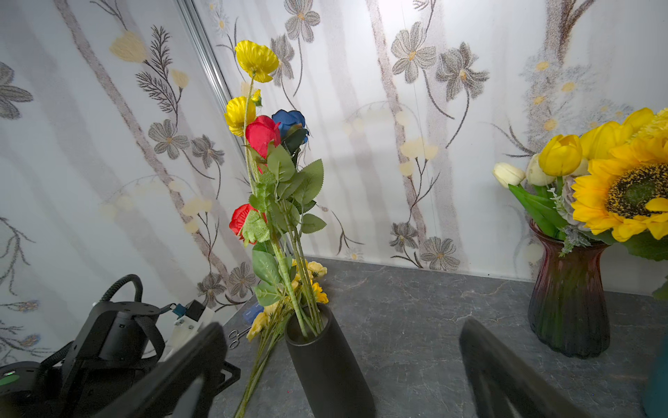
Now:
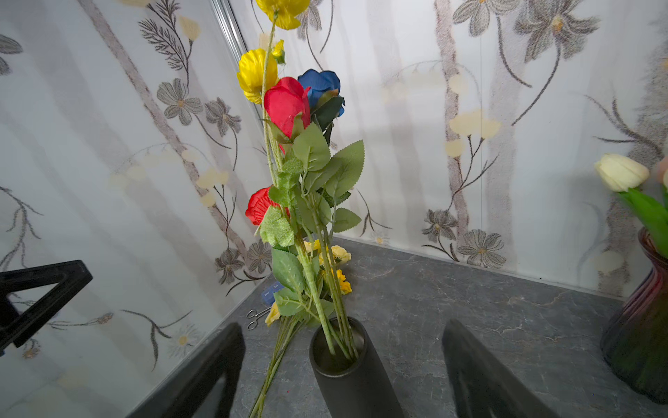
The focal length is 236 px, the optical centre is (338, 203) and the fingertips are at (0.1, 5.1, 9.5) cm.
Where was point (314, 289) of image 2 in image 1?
[287, 280]
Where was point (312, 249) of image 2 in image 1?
[286, 250]
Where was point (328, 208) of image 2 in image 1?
[297, 213]
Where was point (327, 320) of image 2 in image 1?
[299, 306]
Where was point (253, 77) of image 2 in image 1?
[237, 116]
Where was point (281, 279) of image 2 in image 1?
[260, 275]
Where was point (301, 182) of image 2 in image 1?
[274, 191]
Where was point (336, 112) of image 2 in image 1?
[302, 140]
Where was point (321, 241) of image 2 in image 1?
[292, 240]
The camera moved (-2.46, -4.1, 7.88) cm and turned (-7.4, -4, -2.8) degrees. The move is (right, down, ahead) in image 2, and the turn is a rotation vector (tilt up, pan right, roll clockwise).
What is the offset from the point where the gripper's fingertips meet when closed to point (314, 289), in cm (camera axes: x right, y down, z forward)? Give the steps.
Same point in image 1: (287, 280)
Lens distortion: small
Without the rotation = (287, 280) rotated by (7.4, 4, 2.8) degrees = (303, 245)
Parallax in y = 245 − 289 = -44 px
Pixels from centre = 245 − 203 = 42 px
Depth = (focal length × move down − pixels from centre × move ahead) ÷ parallax = (236 × (-4.1) − 42 × 7.88) ÷ (-44) = (-967.6 − 330.96) ÷ (-44) = -1298.56 ÷ (-44) = 29.5 cm
Right of the camera ≈ -3.0 cm
Down from the camera ≈ 10.1 cm
Offset = (right, down, depth) − fingertips = (-3.0, 10.1, 29.5) − (0.1, 5.1, 9.5) = (-3.1, 5.0, 20.0) cm
Would closing now pinch that exact spot? no
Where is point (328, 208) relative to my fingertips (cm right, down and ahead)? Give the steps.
Same point in image 1: (297, 213)
Lens distortion: small
Without the rotation = (297, 213) rotated by (7.4, 4, 2.8) degrees = (314, 181)
Parallax in y = 181 − 208 = -27 px
Pixels from centre = 181 − 203 = -22 px
Depth = (focal length × move down − pixels from centre × move ahead) ÷ parallax = (236 × (-4.1) − (-22) × 7.88) ÷ (-27) = (-967.6 − (-173.36)) ÷ (-27) = -794.24 ÷ (-27) = 29.4 cm
Right of the camera = (x − centre x) × depth ÷ focal length = (328 − 338) × 29.4 ÷ 236 = -1.2 cm
Down from the camera = (y − centre y) × depth ÷ focal length = (208 − 203) × 29.4 ÷ 236 = 0.6 cm
Offset = (right, down, depth) − fingertips = (-1.2, 0.6, 29.4) − (0.1, 5.1, 9.5) = (-1.3, -4.5, 19.9) cm
Would closing now pinch that exact spot? no
